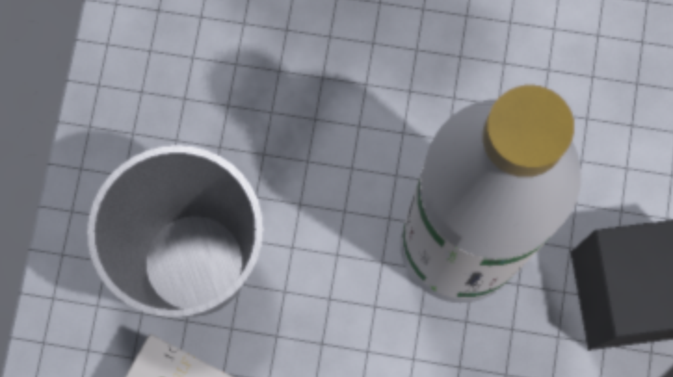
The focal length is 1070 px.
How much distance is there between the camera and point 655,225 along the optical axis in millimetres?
515

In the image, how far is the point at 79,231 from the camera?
1.849ft

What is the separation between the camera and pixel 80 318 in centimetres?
55.1

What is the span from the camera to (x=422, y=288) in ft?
1.824

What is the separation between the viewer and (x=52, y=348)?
21.53 inches

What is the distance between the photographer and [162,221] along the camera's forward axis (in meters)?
0.555

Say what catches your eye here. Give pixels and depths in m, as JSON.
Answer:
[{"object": "cup", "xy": [175, 233], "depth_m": 0.560}, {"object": "bottle", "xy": [491, 194], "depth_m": 0.405}, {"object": "cube", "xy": [647, 283], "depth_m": 0.507}]

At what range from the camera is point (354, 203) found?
570mm

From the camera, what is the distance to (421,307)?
556mm
